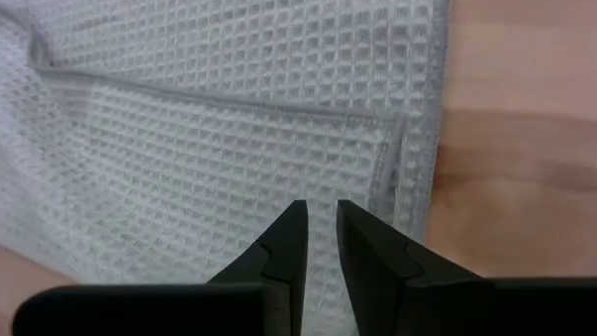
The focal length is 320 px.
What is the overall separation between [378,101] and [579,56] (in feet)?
0.211

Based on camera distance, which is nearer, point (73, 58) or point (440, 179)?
point (440, 179)

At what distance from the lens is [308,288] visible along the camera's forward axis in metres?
0.137

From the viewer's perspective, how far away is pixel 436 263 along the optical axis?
6.5 cm

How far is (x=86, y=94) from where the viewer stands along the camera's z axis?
0.623 feet

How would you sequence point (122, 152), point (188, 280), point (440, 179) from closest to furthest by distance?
point (440, 179)
point (188, 280)
point (122, 152)

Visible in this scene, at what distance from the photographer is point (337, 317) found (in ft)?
0.436

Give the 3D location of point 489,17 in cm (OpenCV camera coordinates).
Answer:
(6.7, -5.3, 11.2)

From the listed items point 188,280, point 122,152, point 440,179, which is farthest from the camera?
point 122,152

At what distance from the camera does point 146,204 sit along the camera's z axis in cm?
17.1

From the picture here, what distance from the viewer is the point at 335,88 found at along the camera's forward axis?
0.135m

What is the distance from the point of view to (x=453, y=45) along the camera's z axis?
0.382 feet

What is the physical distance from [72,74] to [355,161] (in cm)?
17.9

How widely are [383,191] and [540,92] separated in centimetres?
6.1

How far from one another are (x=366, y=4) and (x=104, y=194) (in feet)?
0.537

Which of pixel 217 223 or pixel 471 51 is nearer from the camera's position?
pixel 471 51

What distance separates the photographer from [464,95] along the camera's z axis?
0.380ft

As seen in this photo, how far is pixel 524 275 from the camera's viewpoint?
11.0 cm

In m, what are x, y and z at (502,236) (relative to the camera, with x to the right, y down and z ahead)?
(0.071, 0.024, 0.113)

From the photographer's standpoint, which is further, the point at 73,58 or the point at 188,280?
the point at 73,58

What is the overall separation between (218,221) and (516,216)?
123 millimetres

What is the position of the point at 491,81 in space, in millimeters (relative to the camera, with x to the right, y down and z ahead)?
(68, -30, 112)
